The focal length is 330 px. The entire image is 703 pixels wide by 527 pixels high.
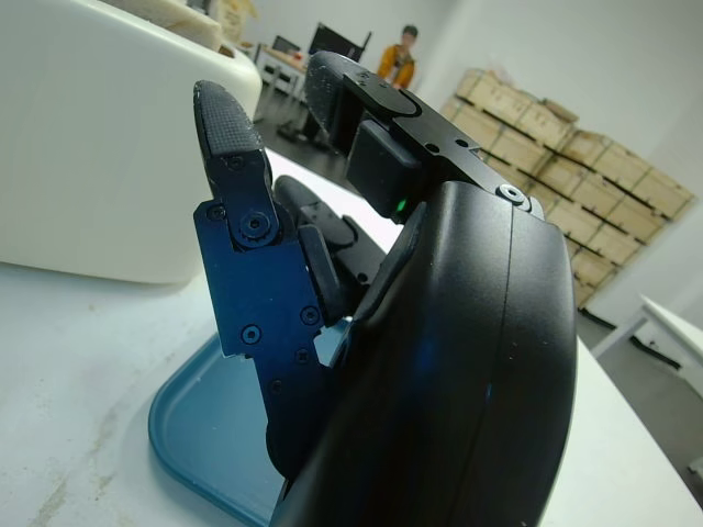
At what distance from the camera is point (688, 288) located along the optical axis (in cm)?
268.5

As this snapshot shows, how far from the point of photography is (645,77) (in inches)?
97.21

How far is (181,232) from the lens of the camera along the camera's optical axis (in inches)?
8.66

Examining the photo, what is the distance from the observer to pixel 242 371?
8.44 inches

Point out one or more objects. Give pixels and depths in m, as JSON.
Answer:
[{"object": "person", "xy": [399, 56], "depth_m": 3.101}]

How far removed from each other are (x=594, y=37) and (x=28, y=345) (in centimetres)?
359.4

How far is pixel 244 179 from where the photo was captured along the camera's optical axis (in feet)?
0.253

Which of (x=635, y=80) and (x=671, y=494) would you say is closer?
(x=671, y=494)

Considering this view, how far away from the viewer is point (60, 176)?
178 millimetres

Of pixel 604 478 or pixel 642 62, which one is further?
pixel 642 62

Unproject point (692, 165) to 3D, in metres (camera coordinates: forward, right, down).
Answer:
(2.475, 2.750, -0.720)

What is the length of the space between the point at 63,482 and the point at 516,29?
350.3 centimetres

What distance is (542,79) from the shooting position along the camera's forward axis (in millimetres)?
2668

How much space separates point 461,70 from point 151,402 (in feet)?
11.196

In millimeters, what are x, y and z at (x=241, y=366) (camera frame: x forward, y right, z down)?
(217, -65, 71)

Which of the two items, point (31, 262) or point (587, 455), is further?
point (587, 455)

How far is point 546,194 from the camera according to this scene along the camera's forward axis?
277.4 cm

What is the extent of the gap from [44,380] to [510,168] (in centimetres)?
317.8
